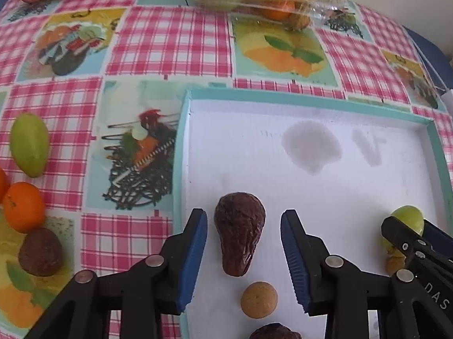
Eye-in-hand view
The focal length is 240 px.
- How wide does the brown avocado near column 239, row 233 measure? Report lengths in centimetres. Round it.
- I'd say 3 cm.
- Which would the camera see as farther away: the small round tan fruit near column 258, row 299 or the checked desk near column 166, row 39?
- Probably the checked desk.
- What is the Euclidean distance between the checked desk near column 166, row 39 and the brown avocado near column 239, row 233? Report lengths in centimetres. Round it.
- About 20 cm.
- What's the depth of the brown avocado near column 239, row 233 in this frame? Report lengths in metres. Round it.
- 0.14 m from the camera.
